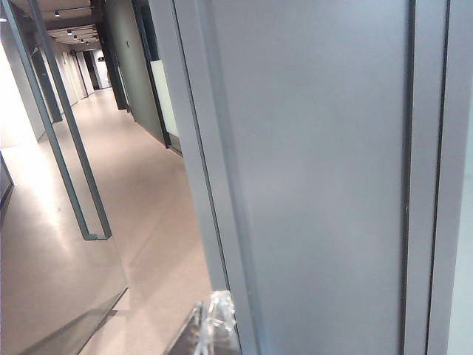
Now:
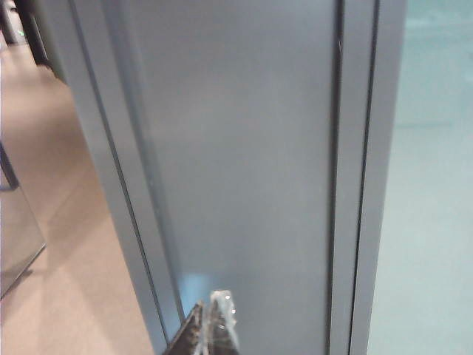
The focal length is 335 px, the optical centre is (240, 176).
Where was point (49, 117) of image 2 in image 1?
[130, 160]
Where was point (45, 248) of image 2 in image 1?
[128, 289]
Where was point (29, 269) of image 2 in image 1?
[114, 309]
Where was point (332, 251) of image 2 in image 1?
out of view
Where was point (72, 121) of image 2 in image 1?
[149, 164]
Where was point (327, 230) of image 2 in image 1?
[401, 344]
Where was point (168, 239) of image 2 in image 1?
[262, 338]
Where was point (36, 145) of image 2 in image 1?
[119, 186]
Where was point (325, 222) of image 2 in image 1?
[399, 338]
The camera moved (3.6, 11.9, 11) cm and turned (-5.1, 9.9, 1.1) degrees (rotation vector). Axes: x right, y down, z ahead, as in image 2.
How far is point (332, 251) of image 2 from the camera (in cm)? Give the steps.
In image 1: out of view, so can't triangulate
Estimated depth ≈ 42.0 cm
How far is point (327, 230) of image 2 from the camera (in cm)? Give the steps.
In image 1: (401, 344)
Lens distortion: small
Without the rotation = (401, 344) rotated by (5.1, -9.9, -1.1) degrees = (333, 297)
Parallax in y = 297 - 230 = 67 px
Pixels from centre = 297 - 176 = 121 px
Depth = (focal length × move down - pixels from centre × move ahead) / parallax = (335 × 11.9 - 121 × 11) / 67 = (3986.5 - 1331) / 67 = 2655.5 / 67 = 39.6 cm
